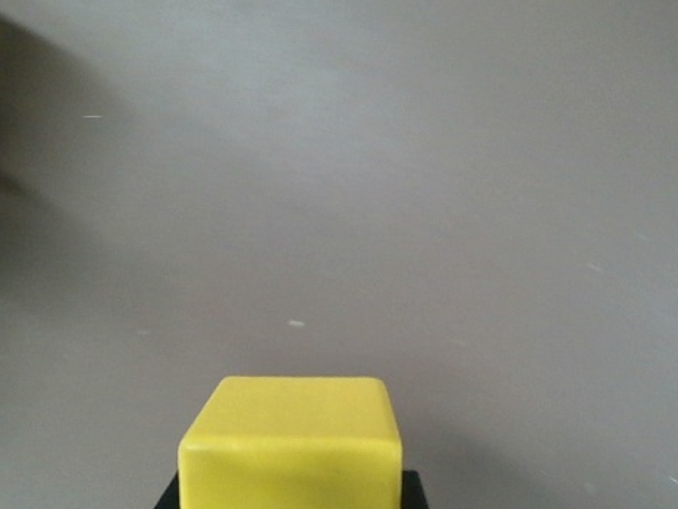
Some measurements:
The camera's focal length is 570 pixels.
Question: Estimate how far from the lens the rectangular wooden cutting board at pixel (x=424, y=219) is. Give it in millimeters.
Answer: Rectangular wooden cutting board not found.

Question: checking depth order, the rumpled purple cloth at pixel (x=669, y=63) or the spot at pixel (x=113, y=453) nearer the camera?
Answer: No rumpled purple cloth in this image.

